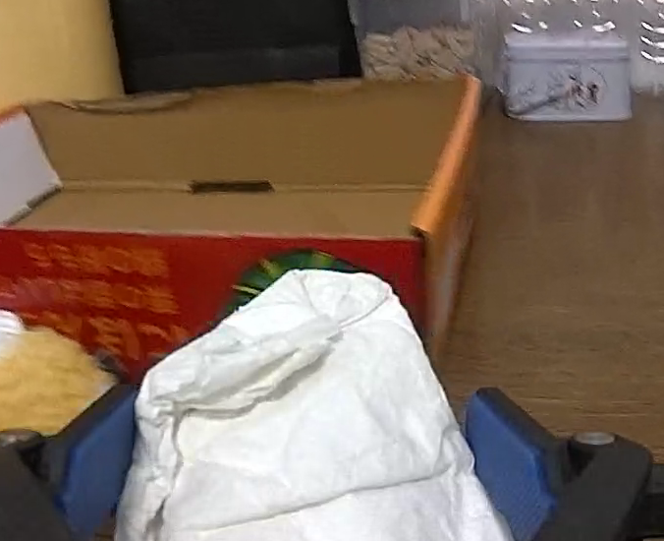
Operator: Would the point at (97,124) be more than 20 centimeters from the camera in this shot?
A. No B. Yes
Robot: B
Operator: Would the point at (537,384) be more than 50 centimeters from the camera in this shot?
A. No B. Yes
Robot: A
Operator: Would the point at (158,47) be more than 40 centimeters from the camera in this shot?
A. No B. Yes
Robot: B
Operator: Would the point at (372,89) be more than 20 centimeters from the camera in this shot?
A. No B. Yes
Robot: B
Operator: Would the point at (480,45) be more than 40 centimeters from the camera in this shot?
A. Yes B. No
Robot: A
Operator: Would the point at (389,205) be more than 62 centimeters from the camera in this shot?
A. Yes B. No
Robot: B
